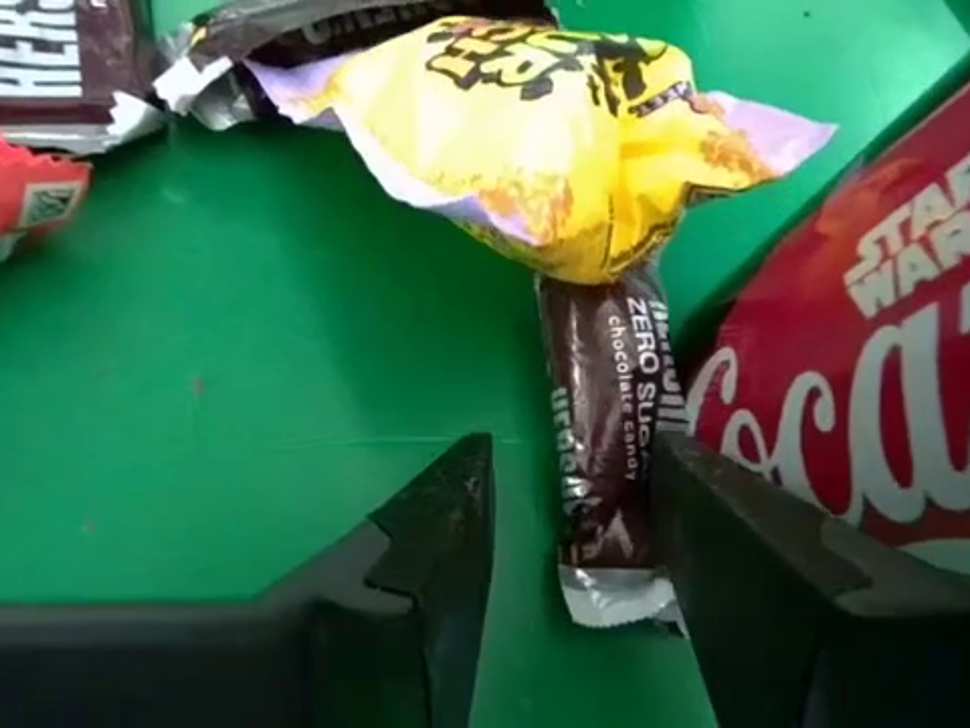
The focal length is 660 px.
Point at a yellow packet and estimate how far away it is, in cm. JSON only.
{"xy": [532, 128], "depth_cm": 9.2}
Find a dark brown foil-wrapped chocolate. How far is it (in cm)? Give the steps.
Location: (617, 393)
Endpoints: (606, 286), (631, 619)
Size in the image = sqrt((631 - 606)^2 + (619 - 286)^2) = 334 px
Real size ≈ 5.1 cm
Depth = focal length * real size / size in the image = 660 * 5.1 / 334 = 10.1 cm
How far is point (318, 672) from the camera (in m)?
0.038
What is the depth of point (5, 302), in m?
0.099
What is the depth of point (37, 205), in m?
0.095
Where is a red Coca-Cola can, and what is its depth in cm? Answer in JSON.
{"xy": [922, 383], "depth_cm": 6.6}
